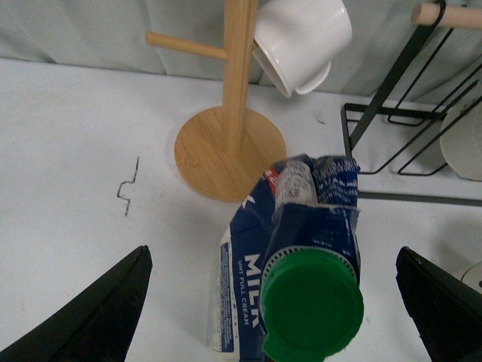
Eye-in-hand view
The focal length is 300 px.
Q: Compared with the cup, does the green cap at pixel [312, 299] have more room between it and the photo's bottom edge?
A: no
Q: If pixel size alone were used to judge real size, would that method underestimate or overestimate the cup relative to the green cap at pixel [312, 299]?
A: underestimate
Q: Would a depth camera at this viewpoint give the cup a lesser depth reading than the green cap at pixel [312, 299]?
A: no
